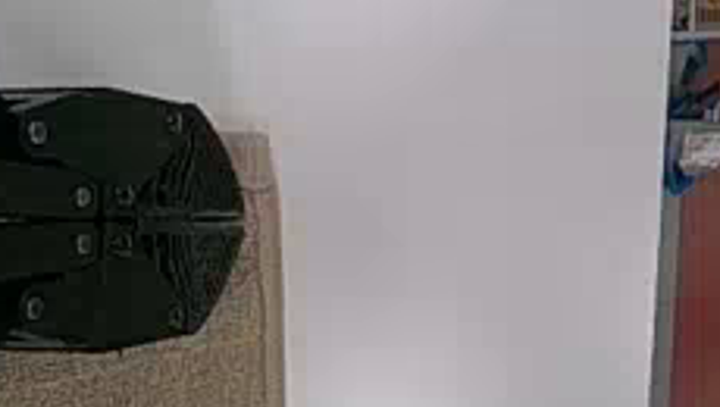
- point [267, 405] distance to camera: 24.2 cm
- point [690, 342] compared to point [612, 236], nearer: point [612, 236]
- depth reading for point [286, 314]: 25.0 cm
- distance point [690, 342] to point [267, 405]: 237.1 cm
